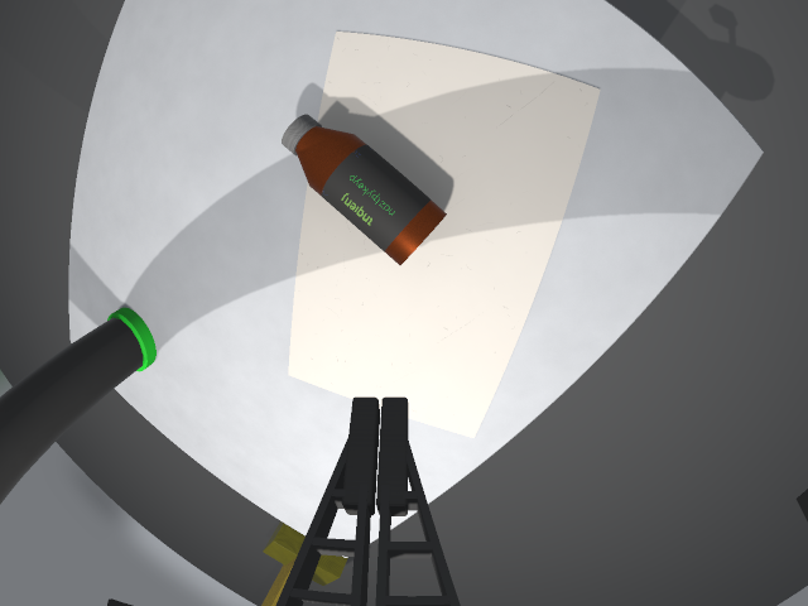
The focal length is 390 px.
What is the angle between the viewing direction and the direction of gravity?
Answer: 27 deg.
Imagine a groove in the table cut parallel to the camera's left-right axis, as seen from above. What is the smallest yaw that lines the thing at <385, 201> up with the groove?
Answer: 40 deg.
